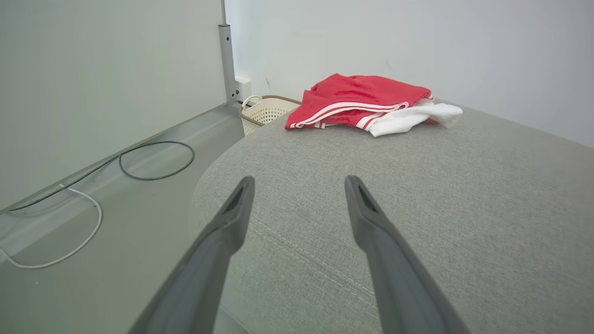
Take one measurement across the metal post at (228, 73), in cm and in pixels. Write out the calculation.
Real size ≈ 31.4 cm
Endpoints: (224, 24), (231, 104)
Apparent size = √((231 − 224)² + (104 − 24)²) = 80 px
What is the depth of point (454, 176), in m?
0.245
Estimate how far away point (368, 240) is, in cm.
7.7
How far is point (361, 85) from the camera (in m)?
0.331
